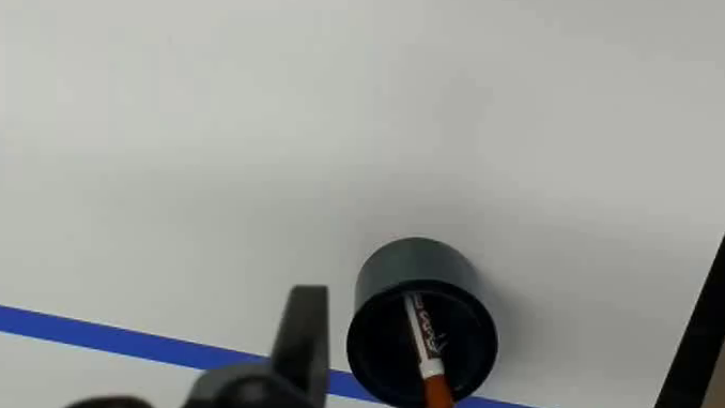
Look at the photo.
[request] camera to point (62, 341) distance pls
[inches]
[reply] Roughly 25.2 inches
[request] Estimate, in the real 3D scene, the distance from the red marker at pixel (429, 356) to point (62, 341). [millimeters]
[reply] Roughly 305 millimeters
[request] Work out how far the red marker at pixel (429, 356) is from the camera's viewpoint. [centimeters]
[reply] Roughly 54.7 centimeters
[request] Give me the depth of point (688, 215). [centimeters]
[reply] Roughly 59.9 centimeters
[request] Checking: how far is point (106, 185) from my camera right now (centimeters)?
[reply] Roughly 59.4 centimeters
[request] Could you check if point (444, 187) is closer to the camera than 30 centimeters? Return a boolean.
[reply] False
